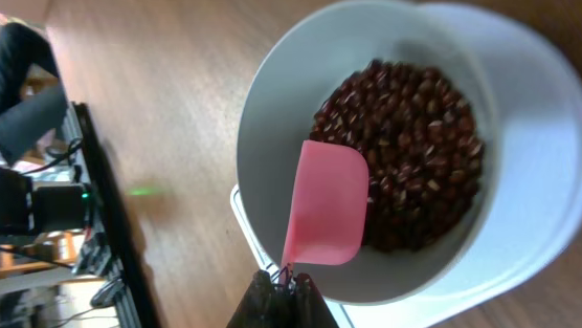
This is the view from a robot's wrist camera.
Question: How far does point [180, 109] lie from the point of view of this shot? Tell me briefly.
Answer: The camera sees point [180, 109] at a depth of 37.8 cm.

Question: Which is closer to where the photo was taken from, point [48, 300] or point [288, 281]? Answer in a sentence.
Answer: Comparing point [48, 300] and point [288, 281], the smaller distance from the camera belongs to point [288, 281].

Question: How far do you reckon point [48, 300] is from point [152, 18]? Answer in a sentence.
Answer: The segment joining point [48, 300] and point [152, 18] has a length of 298.0 cm.

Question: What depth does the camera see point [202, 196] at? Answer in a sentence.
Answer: The distance between the camera and point [202, 196] comes out to 34.8 cm.

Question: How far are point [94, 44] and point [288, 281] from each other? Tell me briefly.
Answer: The distance of point [94, 44] from point [288, 281] is about 62.2 cm.

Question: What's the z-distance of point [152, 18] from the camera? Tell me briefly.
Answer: Measured from the camera, point [152, 18] is 42.7 cm away.

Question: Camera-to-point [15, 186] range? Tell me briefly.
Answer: From the lens, point [15, 186] is about 40.9 cm away.

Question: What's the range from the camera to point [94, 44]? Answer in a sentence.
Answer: From where the picture was taken, point [94, 44] is about 56.2 cm away.

